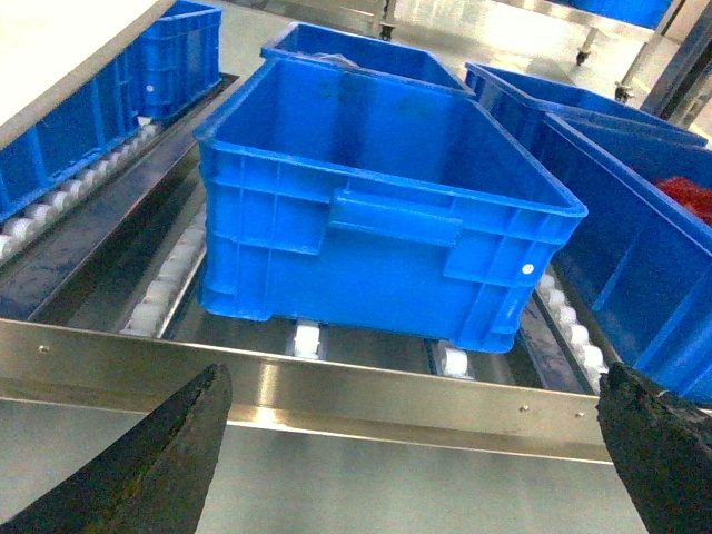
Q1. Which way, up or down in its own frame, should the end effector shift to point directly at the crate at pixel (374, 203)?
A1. down

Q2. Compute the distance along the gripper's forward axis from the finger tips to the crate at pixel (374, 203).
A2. about 23.9 cm

